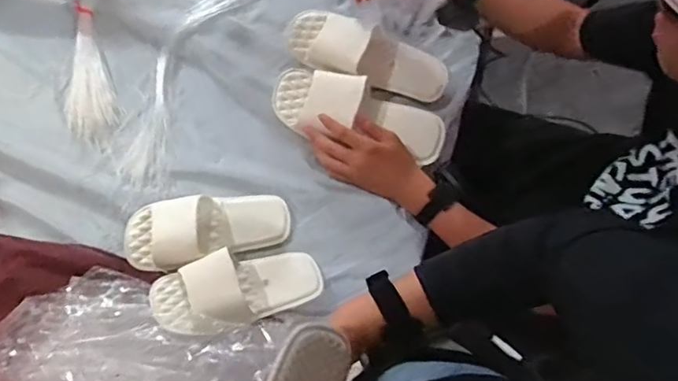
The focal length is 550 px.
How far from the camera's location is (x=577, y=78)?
154.7 centimetres

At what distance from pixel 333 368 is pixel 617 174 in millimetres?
642

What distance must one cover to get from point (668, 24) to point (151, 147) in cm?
64.4

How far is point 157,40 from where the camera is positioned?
33.52 inches

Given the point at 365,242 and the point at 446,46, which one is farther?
the point at 446,46

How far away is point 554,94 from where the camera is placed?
1.651 meters

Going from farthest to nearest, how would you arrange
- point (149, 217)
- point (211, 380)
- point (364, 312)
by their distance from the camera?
point (149, 217), point (211, 380), point (364, 312)

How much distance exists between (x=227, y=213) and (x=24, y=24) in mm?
451

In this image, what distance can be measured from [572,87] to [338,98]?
3.311ft

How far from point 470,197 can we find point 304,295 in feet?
0.963

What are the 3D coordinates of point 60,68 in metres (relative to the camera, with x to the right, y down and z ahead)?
(-0.430, -0.189, 0.816)

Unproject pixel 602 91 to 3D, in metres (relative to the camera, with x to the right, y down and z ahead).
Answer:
(0.689, -0.260, 1.527)

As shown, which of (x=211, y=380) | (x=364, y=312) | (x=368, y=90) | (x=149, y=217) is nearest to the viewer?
(x=364, y=312)

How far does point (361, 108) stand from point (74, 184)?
43.7 cm

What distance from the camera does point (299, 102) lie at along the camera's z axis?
85.7 centimetres

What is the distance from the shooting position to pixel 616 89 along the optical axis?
4.932 ft

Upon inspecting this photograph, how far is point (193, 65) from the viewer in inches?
33.64

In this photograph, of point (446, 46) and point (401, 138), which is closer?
point (401, 138)

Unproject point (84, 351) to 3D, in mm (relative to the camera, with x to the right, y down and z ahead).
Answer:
(-308, 195, 645)

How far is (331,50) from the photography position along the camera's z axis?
840 millimetres

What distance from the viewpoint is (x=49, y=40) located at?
2.705ft

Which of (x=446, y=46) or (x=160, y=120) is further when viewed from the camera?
(x=446, y=46)

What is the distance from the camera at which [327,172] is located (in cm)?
82.7
